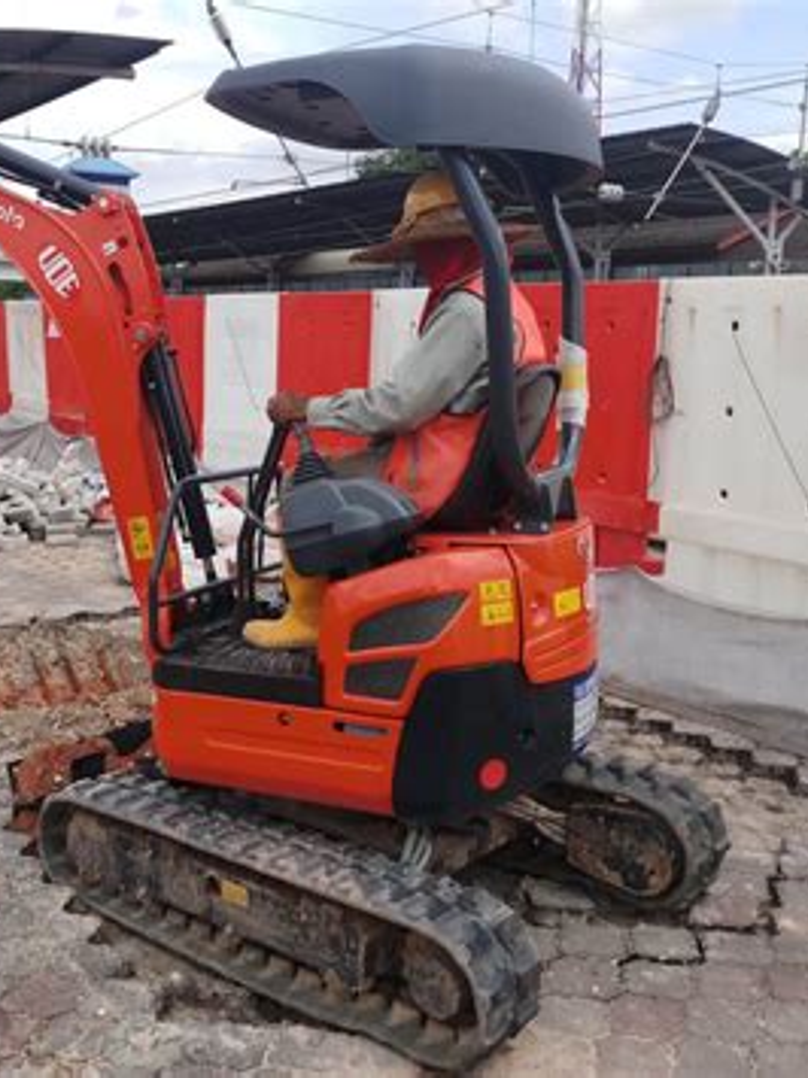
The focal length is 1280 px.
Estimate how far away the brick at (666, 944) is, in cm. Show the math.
Opposite edges: (630, 943), (702, 949)
Real span ≈ 23.6 cm
Span in the image = √((702 - 630)² + (949 - 943)²) = 72 px
Depth = focal length × real span / span in the image = 1280 × 23.6 / 72 = 419.6 cm
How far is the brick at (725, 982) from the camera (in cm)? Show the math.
Opposite edges: (696, 980), (763, 985)
Real span ≈ 20.6 cm
Span in the image = √((763 - 696)² + (985 - 980)²) = 67 px
Depth = focal length × real span / span in the image = 1280 × 20.6 / 67 = 393.6 cm
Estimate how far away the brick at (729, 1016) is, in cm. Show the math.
Opposite edges: (686, 1020), (763, 1020)
Real span ≈ 22.1 cm
Span in the image = 763 - 686 = 77 px
Depth = focal length × real span / span in the image = 1280 × 22.1 / 77 = 367.4 cm
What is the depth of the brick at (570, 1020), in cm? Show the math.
Opposite edges: (527, 1025), (607, 1029)
Real span ≈ 23.1 cm
Span in the image = √((607 - 527)² + (1029 - 1025)²) = 80 px
Depth = focal length × real span / span in the image = 1280 × 23.1 / 80 = 369.6 cm
